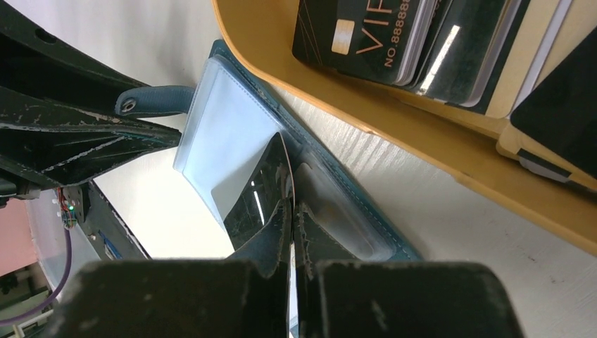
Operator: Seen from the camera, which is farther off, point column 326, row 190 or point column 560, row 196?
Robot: Point column 326, row 190
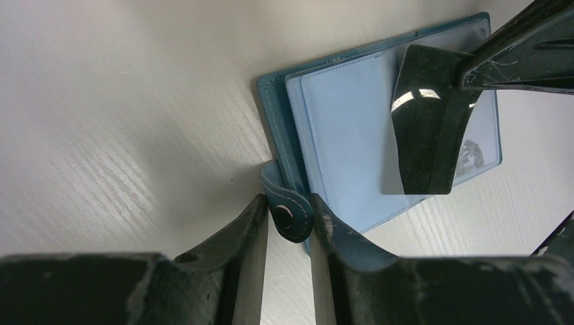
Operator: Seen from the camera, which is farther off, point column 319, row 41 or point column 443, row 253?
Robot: Point column 443, row 253
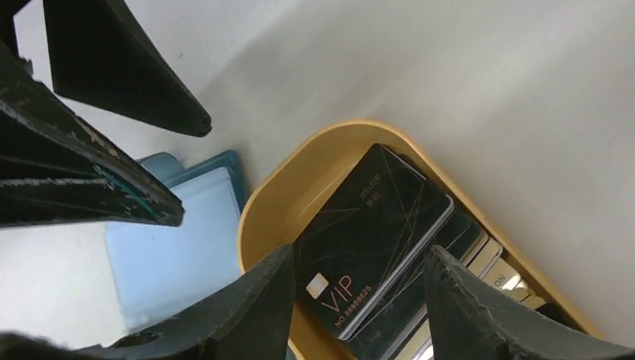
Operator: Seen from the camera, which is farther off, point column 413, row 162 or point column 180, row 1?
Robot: Point column 180, row 1
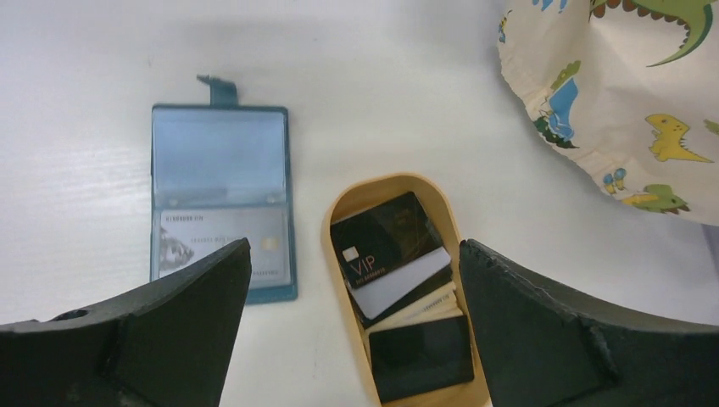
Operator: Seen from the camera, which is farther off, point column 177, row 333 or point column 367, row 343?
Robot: Point column 367, row 343
